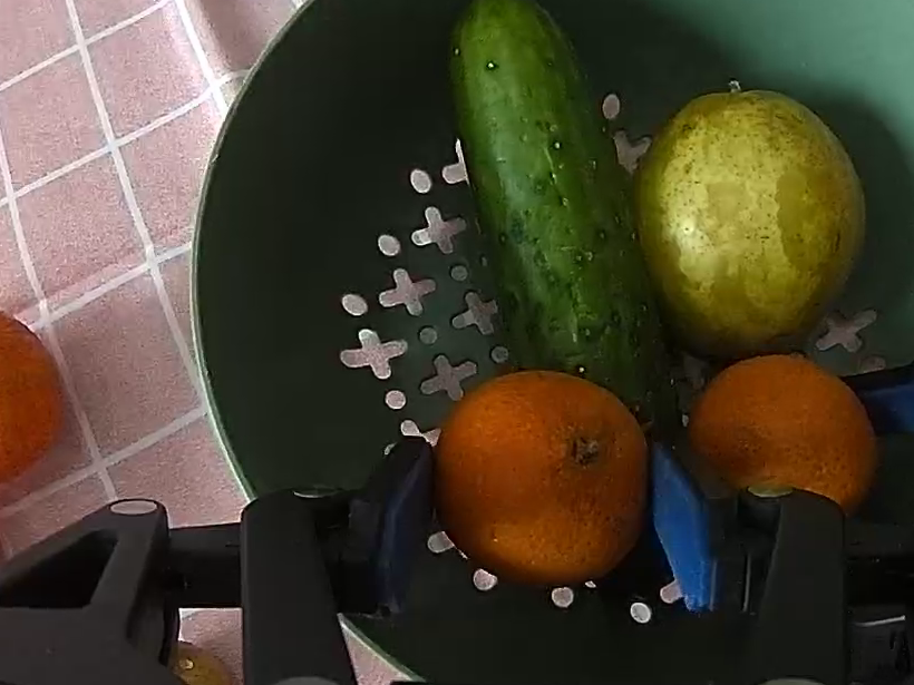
To fit around the yellow pear-like fruit located at [754, 222], the fingers should spread 5.5 centimeters.
